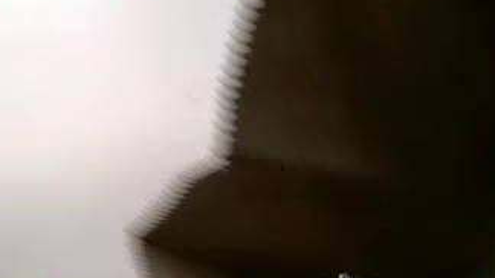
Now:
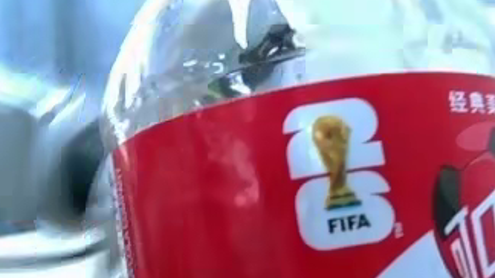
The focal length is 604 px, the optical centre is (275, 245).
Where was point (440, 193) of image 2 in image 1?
moved
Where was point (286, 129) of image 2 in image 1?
out of view
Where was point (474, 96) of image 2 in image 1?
out of view
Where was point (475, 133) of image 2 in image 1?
out of view
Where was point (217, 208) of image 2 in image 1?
moved
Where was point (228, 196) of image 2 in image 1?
moved
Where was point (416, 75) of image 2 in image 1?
out of view
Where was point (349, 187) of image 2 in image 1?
out of view
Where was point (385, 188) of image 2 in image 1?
out of view
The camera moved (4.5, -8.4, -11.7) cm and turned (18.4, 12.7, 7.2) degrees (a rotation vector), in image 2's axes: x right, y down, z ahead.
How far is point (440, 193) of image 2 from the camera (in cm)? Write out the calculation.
Match in image 1: it moved, so can't triangulate
Depth ≈ 6.6 cm
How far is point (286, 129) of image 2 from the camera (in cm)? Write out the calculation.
Match in image 1: out of view, so can't triangulate
Depth ≈ 6.4 cm
